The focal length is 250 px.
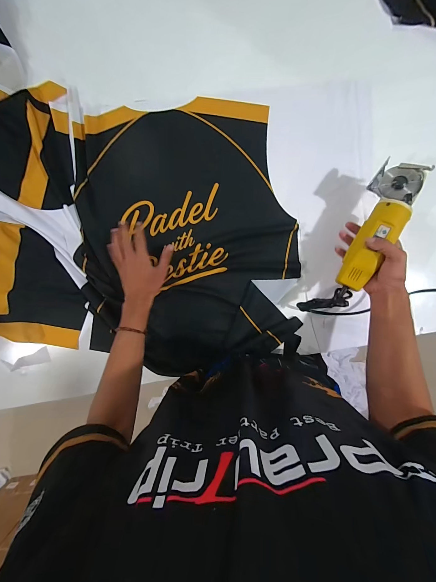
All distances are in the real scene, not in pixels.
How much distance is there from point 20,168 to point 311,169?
65.2cm

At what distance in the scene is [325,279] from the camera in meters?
0.556

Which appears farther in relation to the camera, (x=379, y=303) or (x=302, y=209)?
(x=302, y=209)

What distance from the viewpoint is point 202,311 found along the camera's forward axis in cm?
57.8

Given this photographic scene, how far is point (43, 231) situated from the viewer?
0.553m

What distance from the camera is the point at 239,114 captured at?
0.528 meters

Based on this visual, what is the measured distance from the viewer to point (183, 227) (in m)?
0.558

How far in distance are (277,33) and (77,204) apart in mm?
586

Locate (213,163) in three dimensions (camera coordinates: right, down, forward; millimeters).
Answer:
(-10, -279, 534)

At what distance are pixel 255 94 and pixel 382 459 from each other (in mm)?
692

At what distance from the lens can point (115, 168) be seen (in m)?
0.541

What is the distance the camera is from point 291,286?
0.556 m

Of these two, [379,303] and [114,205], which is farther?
[114,205]

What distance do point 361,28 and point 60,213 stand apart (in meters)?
0.757

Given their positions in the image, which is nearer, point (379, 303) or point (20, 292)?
point (379, 303)

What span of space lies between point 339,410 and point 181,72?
736mm

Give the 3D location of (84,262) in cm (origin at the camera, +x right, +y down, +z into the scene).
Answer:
(-29.9, -6.4, 55.1)

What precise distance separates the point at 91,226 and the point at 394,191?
62.1 centimetres

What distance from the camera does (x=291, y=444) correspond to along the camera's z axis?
0.251 m

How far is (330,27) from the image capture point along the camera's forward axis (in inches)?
20.42

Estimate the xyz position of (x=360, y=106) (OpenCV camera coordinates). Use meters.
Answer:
(0.305, -0.396, 0.524)
